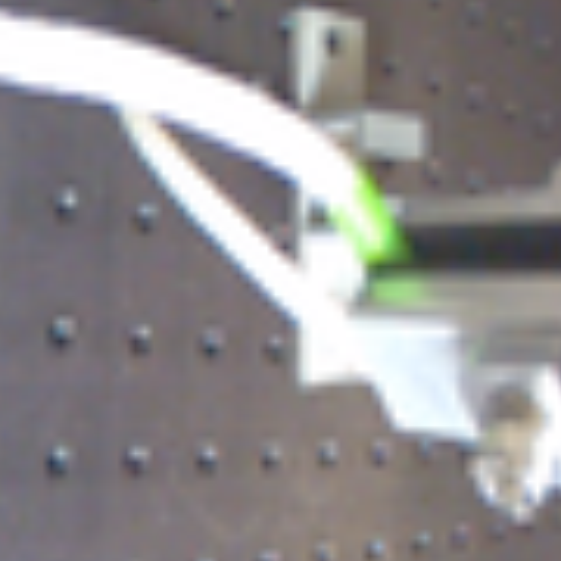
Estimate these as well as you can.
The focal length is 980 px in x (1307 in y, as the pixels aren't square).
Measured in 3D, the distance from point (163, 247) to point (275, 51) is 0.063 metres.
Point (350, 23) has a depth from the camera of 0.318 metres.
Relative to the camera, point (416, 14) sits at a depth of 0.346 metres.
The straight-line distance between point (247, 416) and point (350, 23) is 0.103 metres.
